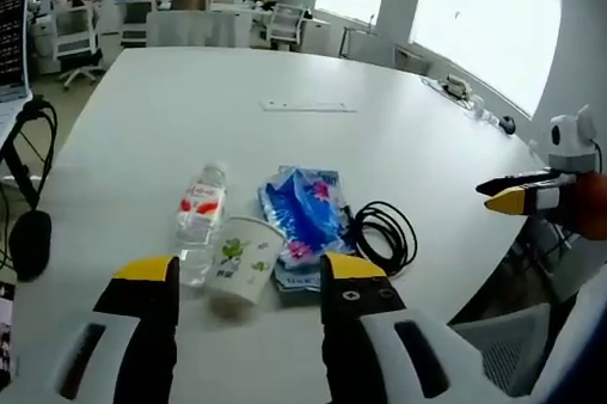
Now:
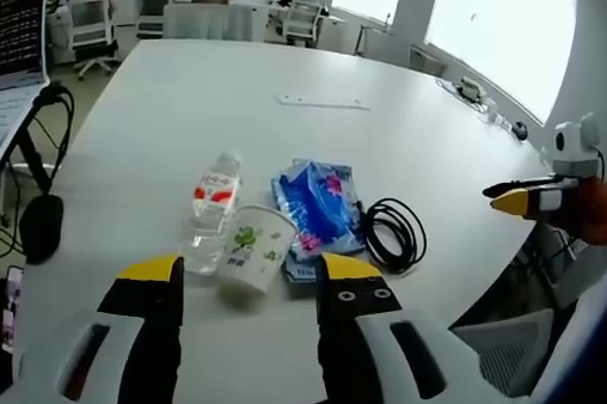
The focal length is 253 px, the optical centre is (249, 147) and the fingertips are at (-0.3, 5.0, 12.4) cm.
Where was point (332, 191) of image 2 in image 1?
[320, 197]
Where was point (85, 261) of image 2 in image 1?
[75, 276]
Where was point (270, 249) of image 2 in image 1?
[258, 259]
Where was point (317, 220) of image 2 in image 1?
[305, 227]
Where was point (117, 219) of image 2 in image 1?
[105, 233]
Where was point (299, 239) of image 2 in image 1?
[288, 247]
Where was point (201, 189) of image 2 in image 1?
[187, 201]
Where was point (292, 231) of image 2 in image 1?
[280, 240]
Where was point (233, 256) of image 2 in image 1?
[221, 268]
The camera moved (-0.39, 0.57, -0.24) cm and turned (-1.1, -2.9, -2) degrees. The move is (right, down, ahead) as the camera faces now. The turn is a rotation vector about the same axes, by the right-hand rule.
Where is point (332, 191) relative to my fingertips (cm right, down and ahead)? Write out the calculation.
Match in image 1: (320, 197)
Lens distortion: small
With the camera's turn undone = (320, 197) rotated by (1.1, 2.9, 2) degrees = (332, 195)
Disparity in y = 195 - 191 = 4 px, too small to triangulate
Depth ≈ 36.2 cm
Right of the camera ≈ 12.5 cm
Down from the camera ≈ 6.7 cm
Offset = (right, down, depth) - fingertips = (12.5, 6.7, 36.2) - (-0.3, 5.0, 12.4) = (12.8, 1.7, 23.8) cm
Is that point where the fingertips would close? no
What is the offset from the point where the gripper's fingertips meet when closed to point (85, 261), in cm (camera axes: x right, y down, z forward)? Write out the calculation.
Match in image 1: (75, 276)
Lens distortion: too large to triangulate
Depth ≈ 22.9 cm
Right of the camera ≈ -19.3 cm
Down from the camera ≈ 13.4 cm
Offset = (right, down, depth) - fingertips = (-19.3, 13.4, 22.9) - (-0.3, 5.0, 12.4) = (-19.0, 8.4, 10.5) cm
Is that point where the fingertips would close? no
